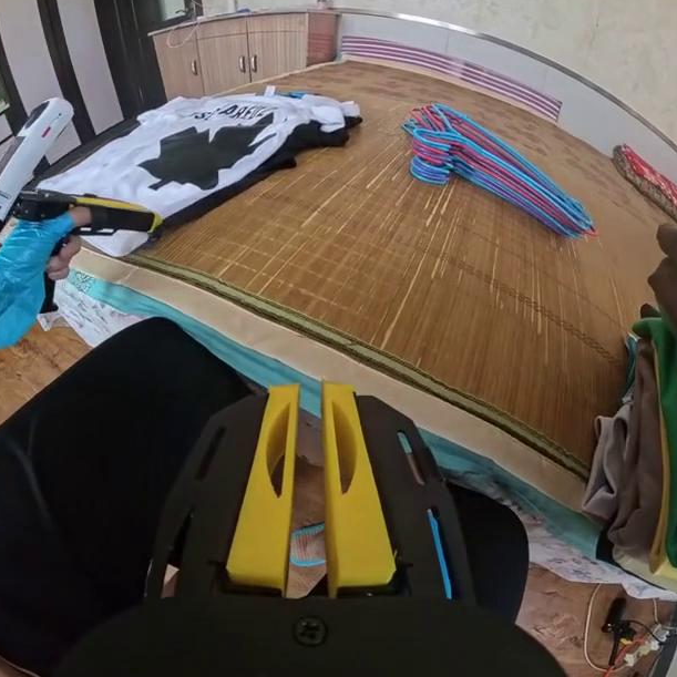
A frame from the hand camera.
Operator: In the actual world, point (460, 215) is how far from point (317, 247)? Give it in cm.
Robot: 28.9 cm.
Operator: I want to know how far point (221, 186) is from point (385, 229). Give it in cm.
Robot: 28.1 cm.
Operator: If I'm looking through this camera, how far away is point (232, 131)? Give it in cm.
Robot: 62.5 cm.
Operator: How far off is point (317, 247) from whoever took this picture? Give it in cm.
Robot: 42.1 cm.
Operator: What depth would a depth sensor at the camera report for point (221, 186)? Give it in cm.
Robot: 48.1 cm.
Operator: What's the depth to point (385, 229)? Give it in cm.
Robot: 46.5 cm.
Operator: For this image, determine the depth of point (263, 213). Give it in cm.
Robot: 46.2 cm.
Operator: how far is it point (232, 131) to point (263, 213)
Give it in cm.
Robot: 35.6 cm.
